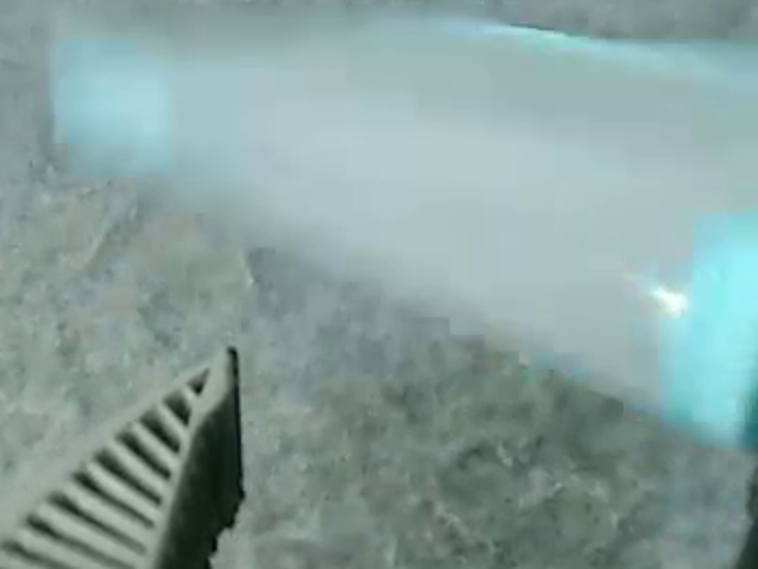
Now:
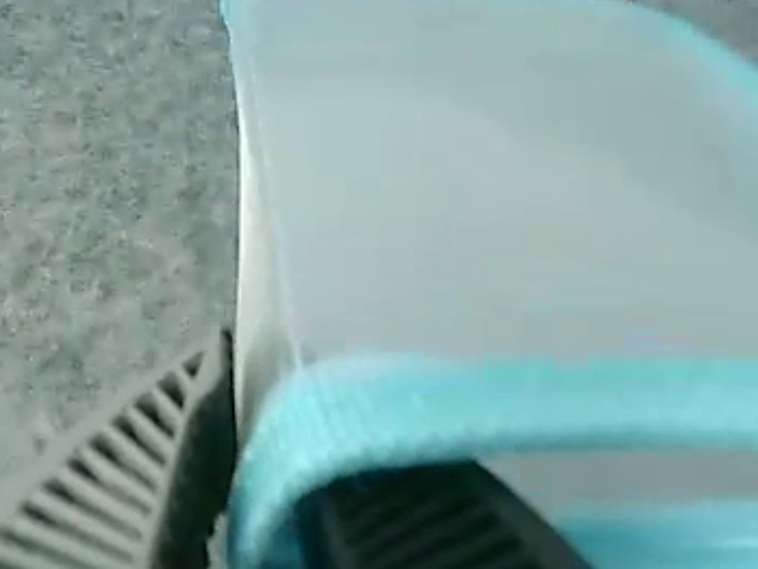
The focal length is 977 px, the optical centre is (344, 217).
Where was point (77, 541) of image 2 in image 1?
on the gripper
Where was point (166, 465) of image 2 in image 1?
on the gripper
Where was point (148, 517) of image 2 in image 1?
on the gripper
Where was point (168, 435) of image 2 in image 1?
on the gripper
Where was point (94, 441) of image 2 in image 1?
on the gripper
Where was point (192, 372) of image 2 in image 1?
on the gripper
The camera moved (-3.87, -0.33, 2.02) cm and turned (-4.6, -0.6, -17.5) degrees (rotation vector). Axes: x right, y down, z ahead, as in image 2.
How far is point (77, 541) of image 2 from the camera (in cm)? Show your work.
Same point in image 1: it moves with the camera, so can't triangulate
Depth by eye ≈ 9.0 cm
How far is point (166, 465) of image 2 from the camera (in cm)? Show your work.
Same point in image 1: it moves with the camera, so can't triangulate
Depth by eye ≈ 10.1 cm
